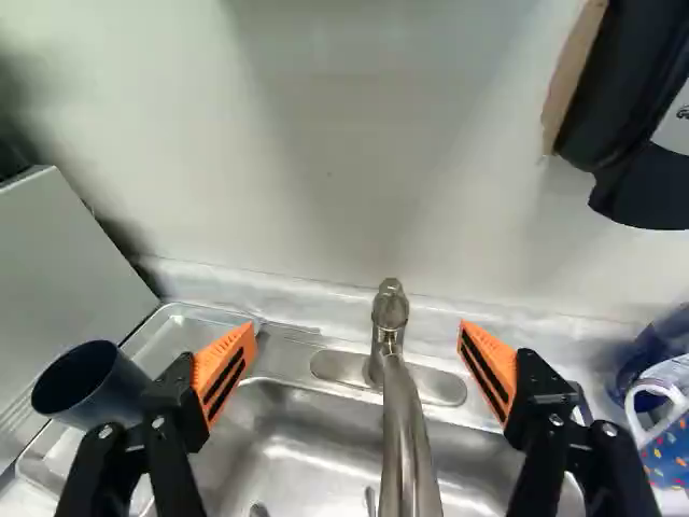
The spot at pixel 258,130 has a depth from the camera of 32.2 centimeters.
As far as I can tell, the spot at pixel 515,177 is 29.2 centimeters from the camera.
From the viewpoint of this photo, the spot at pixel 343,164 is 32.6 centimeters away.
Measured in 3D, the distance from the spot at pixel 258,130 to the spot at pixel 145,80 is 15.2 centimeters.
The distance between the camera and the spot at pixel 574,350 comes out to 40.7 centimeters.
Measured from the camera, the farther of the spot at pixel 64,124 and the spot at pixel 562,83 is the spot at pixel 64,124.
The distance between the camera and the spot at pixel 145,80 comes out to 31.1 centimeters.
